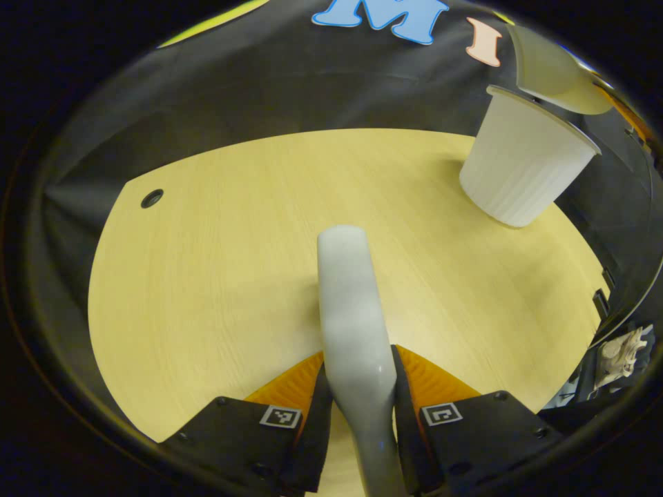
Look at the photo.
<question>Is the distance from the camera to pixel column 440, row 285 greater than the distance to pixel column 360, row 235? Reply YES or NO.</question>
<answer>YES.</answer>
<question>Determine whether pixel column 317, row 199 or pixel column 510, row 368 is closer to the camera.</question>
<answer>Pixel column 510, row 368.</answer>
<question>Where along the depth axis is pixel column 294, row 402, counting from the camera?</question>
<answer>84 mm.</answer>
<question>Judge whether pixel column 270, row 368 lies more than 82 mm away from the camera. Reply YES or NO.</question>
<answer>YES.</answer>
<question>Find the distance between pixel column 502, row 186 and the camera.</question>
<answer>277 mm.</answer>
<question>What is the Euclidean distance between pixel column 270, row 368 and pixel column 510, row 368?</question>
<answer>303 mm.</answer>
